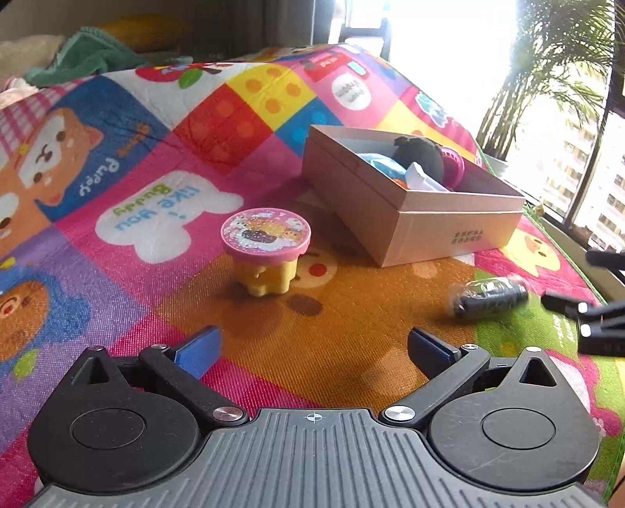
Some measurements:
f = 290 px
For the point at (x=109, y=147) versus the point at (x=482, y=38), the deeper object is the point at (x=482, y=38).
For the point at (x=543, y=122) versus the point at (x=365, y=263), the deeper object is the point at (x=543, y=122).
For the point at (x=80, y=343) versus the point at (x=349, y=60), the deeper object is the point at (x=349, y=60).
